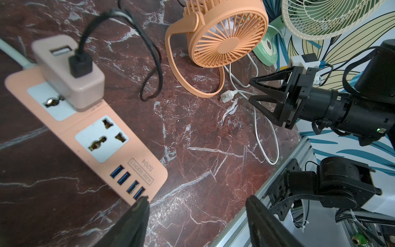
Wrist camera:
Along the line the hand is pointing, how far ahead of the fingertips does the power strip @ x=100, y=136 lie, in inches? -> 2.2 inches.
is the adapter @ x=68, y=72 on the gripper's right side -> No
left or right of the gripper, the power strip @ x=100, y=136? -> Hmm, left.
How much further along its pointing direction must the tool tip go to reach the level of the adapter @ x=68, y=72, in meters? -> 0.041 meters along the approach axis.
